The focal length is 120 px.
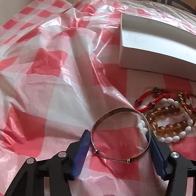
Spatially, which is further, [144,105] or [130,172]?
[144,105]

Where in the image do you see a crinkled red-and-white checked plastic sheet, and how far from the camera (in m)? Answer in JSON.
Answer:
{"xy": [43, 65], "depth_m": 0.148}

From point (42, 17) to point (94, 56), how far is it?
0.379 meters

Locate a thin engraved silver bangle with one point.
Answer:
[118, 112]

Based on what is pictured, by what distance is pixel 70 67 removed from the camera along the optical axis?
156 mm

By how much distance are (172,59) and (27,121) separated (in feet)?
0.656

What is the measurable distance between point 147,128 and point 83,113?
7.2 cm

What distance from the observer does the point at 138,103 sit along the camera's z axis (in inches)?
5.35

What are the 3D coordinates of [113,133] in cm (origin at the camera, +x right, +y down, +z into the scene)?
(1.5, 3.6, 11.2)

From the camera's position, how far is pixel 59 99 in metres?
0.129

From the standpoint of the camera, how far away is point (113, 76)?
0.157 m

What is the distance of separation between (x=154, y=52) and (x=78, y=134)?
135 millimetres

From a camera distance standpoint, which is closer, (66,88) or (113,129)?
(113,129)

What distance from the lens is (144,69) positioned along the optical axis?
157mm

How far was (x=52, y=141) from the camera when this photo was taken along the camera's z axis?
11.3 cm

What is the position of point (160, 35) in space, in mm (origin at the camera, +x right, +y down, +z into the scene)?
(151, -163, 233)

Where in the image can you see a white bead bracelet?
(174, 137)

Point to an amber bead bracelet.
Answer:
(166, 110)

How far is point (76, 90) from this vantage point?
142 mm

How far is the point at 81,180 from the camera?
78mm

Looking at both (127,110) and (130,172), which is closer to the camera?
(130,172)
